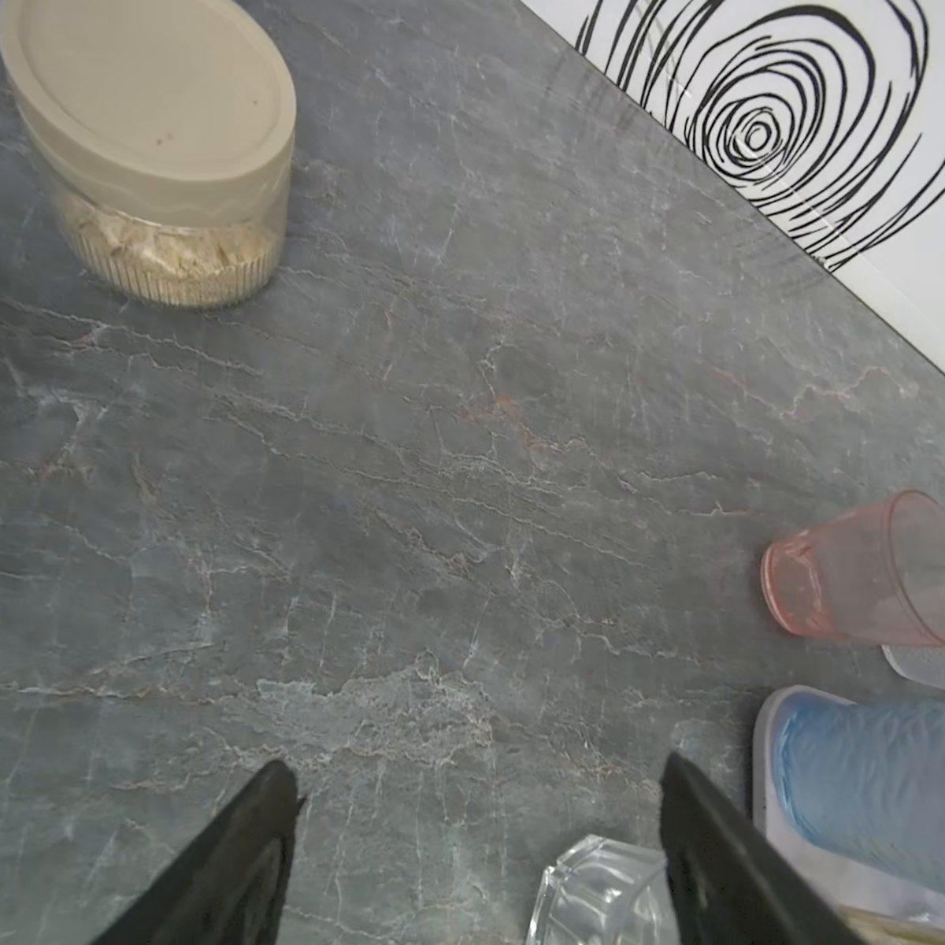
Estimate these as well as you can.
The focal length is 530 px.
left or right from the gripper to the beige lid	left
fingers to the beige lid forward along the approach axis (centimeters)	13.5
